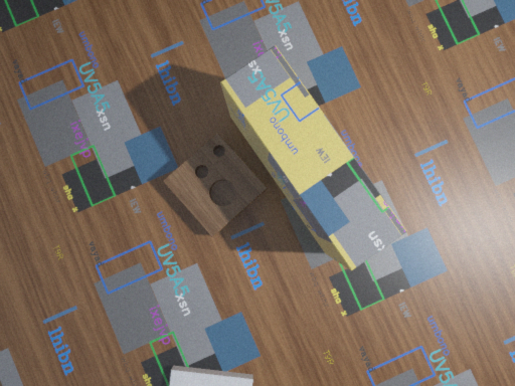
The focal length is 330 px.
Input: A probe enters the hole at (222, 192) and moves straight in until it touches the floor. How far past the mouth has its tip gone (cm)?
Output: Approx. 1.1 cm.
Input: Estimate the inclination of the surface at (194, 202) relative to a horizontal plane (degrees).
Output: Approx. 0°.
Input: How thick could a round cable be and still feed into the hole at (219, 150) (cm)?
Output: Approx. 1.1 cm.
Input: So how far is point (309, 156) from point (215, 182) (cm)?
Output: Approx. 11.5 cm.
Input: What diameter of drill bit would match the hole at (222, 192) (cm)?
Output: Approx. 2.6 cm.
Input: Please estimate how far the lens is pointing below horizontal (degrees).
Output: Approx. 87°.
